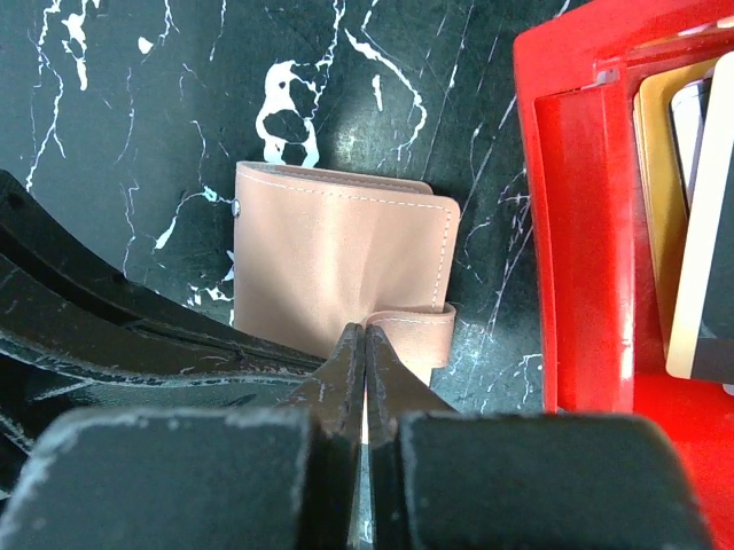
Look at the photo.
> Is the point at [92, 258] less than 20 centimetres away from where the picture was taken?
Yes.
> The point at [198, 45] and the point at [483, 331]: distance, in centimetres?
Just about 14.5 centimetres.
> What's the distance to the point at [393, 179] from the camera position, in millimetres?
It's 155 millimetres away.
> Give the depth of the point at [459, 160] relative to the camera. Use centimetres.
14.7 centimetres, roughly.
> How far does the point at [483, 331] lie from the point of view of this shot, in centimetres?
Approximately 16.5 centimetres.
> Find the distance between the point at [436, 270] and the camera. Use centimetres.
15.0 centimetres from the camera.
